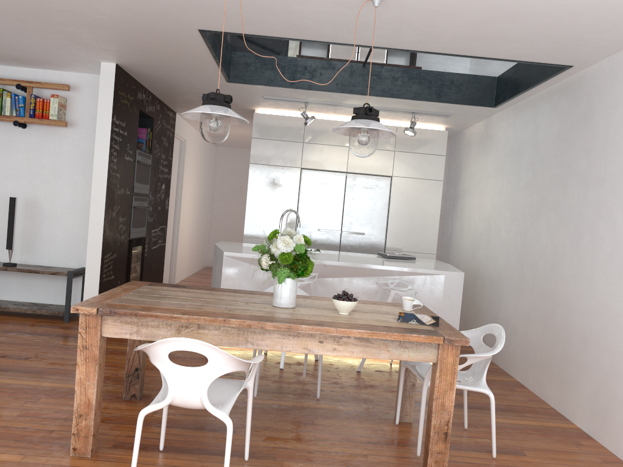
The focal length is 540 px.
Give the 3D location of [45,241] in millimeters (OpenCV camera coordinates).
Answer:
(-2768, 85, 5612)

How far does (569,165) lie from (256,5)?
2559 millimetres

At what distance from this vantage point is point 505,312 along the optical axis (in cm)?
502

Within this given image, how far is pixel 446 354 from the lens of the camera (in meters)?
2.62

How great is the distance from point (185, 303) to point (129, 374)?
87 centimetres

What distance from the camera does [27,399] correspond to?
3.26 meters

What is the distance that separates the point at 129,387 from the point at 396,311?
5.67 ft

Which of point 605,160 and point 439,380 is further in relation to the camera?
point 605,160

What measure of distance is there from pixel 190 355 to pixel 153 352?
2303 mm

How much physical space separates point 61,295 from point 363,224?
3.50m

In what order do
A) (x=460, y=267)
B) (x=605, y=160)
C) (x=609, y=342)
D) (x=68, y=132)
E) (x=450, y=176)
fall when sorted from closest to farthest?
(x=609, y=342) < (x=605, y=160) < (x=68, y=132) < (x=460, y=267) < (x=450, y=176)

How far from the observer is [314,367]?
4480mm

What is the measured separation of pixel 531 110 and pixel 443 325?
111 inches

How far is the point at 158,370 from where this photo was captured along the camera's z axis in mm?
4030

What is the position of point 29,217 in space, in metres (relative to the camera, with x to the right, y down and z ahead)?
(-2.93, -0.17, 5.60)

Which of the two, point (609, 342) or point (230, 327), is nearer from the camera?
point (230, 327)

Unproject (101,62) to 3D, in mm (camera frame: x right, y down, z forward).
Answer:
(-1959, -1590, 5027)

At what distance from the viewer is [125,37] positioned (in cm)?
419

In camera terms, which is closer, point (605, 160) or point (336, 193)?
point (605, 160)

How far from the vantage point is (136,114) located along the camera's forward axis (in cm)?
575

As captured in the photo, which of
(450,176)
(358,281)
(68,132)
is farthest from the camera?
(450,176)

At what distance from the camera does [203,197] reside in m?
10.2

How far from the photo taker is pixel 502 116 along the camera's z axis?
5557mm
